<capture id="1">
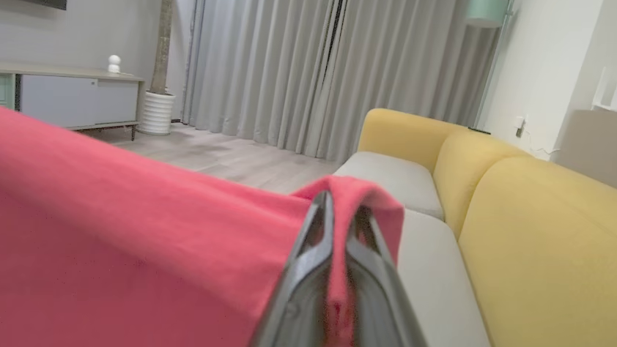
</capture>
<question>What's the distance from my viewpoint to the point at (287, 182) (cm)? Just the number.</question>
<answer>261</answer>
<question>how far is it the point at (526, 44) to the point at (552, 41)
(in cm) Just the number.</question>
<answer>49</answer>
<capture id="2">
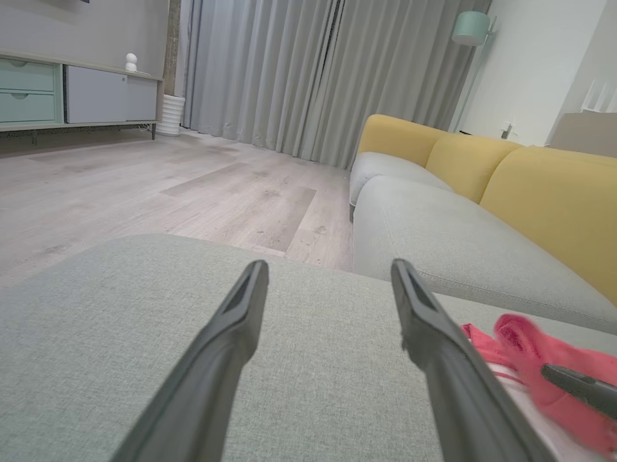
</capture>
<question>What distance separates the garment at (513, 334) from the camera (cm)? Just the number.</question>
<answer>25</answer>
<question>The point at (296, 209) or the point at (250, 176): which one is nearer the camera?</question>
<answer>point at (296, 209)</answer>
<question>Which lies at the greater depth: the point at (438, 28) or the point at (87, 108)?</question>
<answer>point at (438, 28)</answer>
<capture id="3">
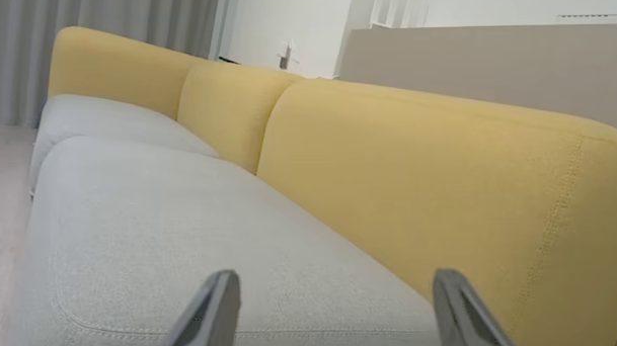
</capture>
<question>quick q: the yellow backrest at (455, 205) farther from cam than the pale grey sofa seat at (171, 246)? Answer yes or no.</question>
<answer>yes</answer>
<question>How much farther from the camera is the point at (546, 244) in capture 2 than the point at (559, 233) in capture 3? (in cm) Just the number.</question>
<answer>32</answer>
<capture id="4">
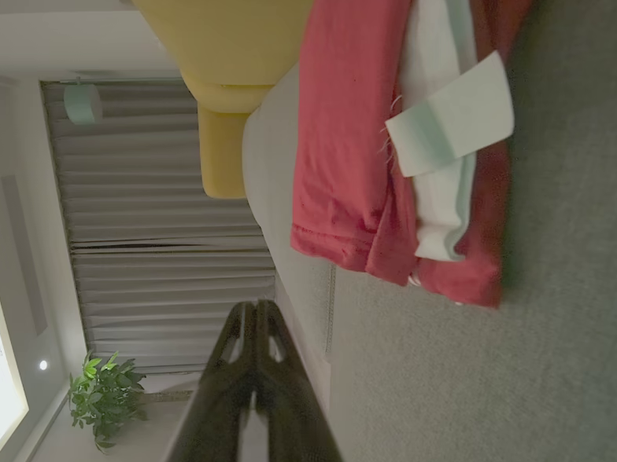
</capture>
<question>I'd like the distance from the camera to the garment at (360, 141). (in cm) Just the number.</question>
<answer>19</answer>
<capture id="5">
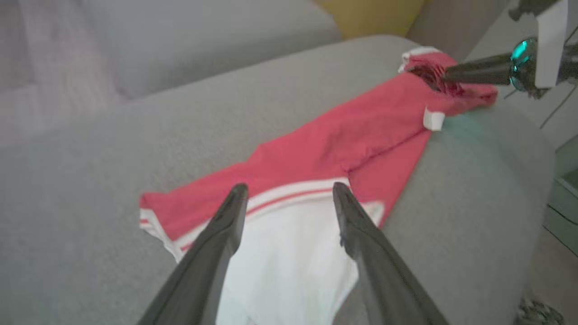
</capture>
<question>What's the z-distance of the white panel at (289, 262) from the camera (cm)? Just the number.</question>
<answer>19</answer>
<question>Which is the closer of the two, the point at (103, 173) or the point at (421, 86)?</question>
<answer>point at (103, 173)</answer>
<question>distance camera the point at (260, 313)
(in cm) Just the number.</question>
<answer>17</answer>
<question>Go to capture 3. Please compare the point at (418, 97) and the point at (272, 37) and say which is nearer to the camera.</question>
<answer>point at (418, 97)</answer>
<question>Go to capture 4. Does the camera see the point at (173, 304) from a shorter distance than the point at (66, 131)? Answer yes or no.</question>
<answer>no</answer>
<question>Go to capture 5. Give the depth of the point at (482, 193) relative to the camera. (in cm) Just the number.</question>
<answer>29</answer>
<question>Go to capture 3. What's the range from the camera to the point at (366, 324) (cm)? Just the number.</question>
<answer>62</answer>
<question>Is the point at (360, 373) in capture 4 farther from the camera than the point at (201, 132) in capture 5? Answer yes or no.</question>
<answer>yes</answer>
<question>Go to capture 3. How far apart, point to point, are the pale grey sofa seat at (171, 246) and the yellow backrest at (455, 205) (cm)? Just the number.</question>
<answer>46</answer>
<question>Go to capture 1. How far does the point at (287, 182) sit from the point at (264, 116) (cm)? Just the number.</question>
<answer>135</answer>
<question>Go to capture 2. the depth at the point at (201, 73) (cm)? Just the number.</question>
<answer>353</answer>
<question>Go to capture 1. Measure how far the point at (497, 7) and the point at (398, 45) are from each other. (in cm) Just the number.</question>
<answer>94</answer>
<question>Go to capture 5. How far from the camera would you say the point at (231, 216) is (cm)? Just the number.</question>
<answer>8</answer>
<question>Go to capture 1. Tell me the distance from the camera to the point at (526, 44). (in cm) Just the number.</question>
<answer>217</answer>
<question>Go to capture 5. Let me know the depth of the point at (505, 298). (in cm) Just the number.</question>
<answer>22</answer>
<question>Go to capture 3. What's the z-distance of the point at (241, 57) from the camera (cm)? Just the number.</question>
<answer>294</answer>
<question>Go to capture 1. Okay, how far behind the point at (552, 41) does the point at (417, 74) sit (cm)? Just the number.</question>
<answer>156</answer>
